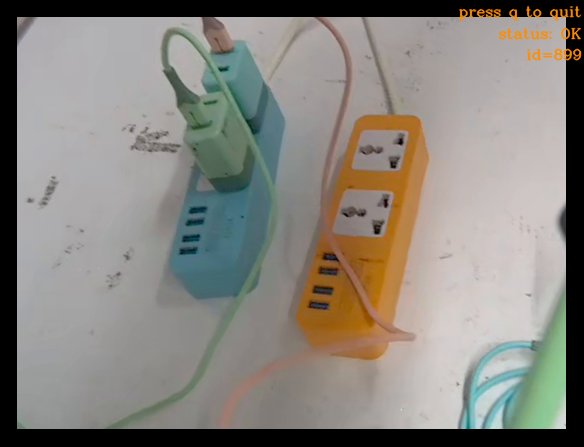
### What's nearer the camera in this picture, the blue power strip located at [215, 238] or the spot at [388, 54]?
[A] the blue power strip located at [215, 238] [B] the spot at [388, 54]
A

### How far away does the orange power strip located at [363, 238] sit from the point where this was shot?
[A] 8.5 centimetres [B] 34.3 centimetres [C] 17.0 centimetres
B

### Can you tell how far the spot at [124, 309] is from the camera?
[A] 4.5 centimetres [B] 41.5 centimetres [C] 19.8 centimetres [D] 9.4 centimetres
B

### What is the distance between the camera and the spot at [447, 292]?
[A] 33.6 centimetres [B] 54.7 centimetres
A

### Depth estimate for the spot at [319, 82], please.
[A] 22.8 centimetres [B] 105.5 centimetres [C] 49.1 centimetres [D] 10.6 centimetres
C

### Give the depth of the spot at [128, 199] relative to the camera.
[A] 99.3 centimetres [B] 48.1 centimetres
B

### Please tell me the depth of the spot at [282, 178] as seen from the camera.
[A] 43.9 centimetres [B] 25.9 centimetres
A

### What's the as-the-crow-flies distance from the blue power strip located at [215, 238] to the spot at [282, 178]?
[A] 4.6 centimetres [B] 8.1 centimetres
B

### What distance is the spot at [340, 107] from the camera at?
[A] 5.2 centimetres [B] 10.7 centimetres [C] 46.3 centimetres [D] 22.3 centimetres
C

